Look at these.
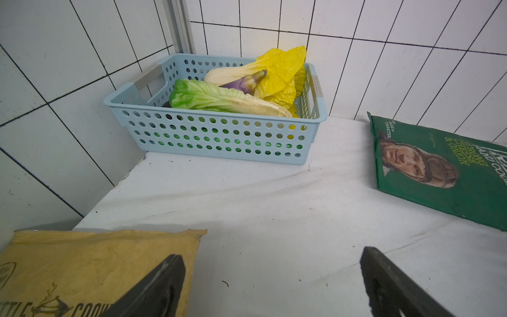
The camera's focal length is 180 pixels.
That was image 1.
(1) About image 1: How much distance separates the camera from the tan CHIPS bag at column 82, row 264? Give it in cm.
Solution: 16.6 cm
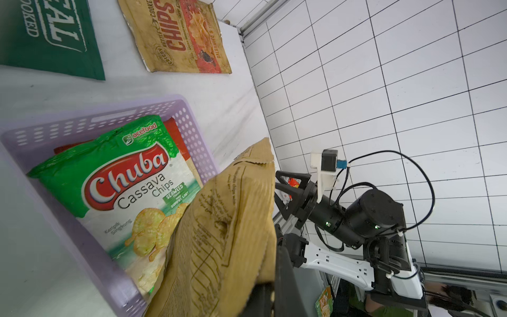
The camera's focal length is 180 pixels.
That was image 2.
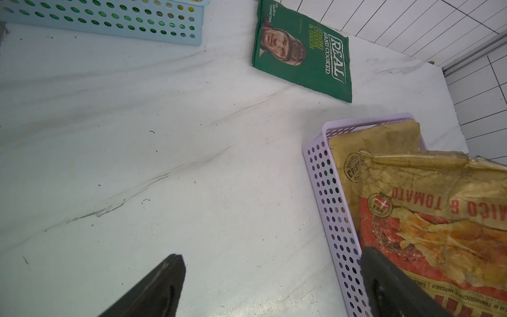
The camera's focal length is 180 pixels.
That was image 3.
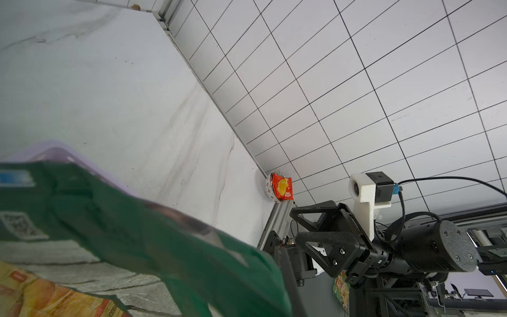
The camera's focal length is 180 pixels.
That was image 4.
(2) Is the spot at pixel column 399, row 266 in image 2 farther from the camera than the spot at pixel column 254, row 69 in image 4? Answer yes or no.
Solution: no
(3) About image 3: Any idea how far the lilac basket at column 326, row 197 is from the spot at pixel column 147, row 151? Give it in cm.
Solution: 29.4 cm
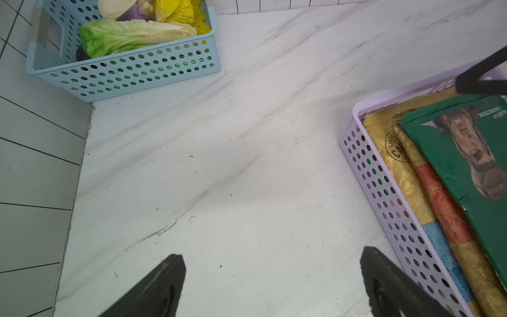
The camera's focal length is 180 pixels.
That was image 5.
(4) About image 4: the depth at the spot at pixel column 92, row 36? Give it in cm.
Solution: 38.2 cm
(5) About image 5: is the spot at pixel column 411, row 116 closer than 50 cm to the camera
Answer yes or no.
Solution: yes
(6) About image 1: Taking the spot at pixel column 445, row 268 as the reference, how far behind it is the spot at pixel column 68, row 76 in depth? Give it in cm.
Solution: 4.1 cm
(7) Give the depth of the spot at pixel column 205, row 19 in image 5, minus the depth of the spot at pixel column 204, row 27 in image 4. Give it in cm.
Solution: -20.3 cm
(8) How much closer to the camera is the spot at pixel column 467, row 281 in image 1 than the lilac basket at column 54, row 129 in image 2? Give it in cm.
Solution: 5.9 cm
